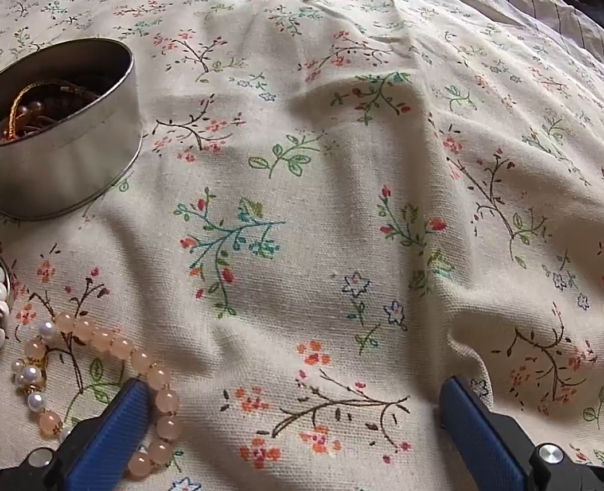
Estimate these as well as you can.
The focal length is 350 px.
Tell me the distance from the camera to the surface at x=255, y=30. Give it in m. Just the number. 0.223
Find the real distance, not the image one, between the surface at x=171, y=268 and the surface at x=95, y=74. Give it in m. Just the number. 0.133
What is the distance between the camera and the surface at x=349, y=51 in m? Just the number. 0.188
Can you tell me whether the surface at x=171, y=268 or the surface at x=95, y=74 is closer to the camera? surface at x=171, y=268
Which object, the surface at x=291, y=65 or the surface at x=128, y=246, has more distance to the camera? surface at x=291, y=65
I'd like the distance from the camera to the surface at x=308, y=352. Give it in m. Just the number. 0.116
